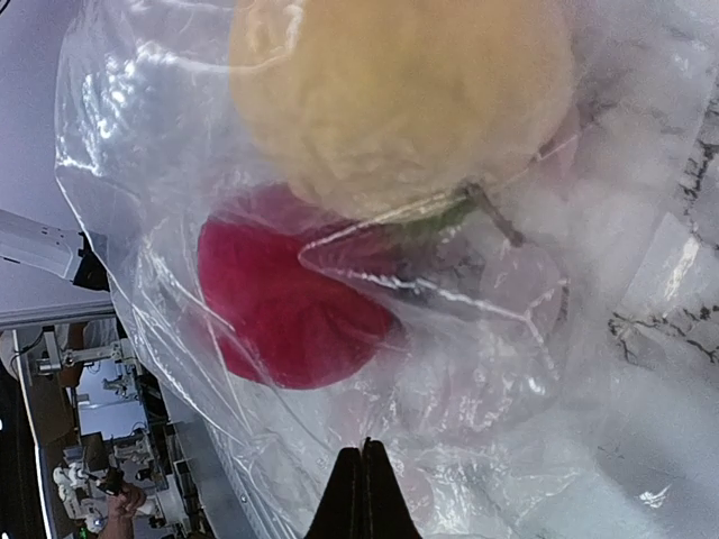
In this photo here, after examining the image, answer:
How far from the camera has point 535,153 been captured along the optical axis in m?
0.092

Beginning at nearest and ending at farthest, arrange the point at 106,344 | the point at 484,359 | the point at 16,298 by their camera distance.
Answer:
the point at 484,359 < the point at 16,298 < the point at 106,344

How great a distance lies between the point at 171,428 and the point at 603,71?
0.999 m

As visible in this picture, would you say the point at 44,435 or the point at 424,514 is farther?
the point at 44,435

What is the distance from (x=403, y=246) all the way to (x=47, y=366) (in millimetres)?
1127

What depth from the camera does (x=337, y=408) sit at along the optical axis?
176 mm

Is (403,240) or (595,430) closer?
(595,430)

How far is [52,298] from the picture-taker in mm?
696

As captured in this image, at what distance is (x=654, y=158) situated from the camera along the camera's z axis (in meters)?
0.066

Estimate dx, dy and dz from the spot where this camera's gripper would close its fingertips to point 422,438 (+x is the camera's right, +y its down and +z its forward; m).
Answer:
(0.026, 0.012, 0.040)

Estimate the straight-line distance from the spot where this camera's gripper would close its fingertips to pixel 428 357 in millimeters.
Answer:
48

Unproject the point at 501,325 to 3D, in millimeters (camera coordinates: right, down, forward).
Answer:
(44, 17, 107)

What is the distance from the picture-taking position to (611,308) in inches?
3.11

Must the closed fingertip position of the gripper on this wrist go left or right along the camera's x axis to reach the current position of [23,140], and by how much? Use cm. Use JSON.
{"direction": "left", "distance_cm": 59.8}

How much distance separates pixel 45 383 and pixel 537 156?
1.226 metres

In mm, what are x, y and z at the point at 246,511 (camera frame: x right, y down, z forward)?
(-115, 273, 362)

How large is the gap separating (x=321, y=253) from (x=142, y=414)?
164.55 inches

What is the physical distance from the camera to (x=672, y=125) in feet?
0.200

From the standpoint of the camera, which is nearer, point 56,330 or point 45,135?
point 45,135

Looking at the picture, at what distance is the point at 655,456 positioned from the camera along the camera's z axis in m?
0.067

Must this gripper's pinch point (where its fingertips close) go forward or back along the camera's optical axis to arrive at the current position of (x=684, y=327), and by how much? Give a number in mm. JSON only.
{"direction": "back", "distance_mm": 30}

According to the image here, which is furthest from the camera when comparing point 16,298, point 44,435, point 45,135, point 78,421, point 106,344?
point 78,421

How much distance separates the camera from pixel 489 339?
0.362ft

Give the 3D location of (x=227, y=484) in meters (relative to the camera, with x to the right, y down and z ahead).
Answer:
(-0.154, 0.273, 0.417)

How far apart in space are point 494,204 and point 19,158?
79.6cm

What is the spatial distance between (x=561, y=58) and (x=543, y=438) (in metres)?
0.105

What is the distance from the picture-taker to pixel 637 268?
2.87 inches
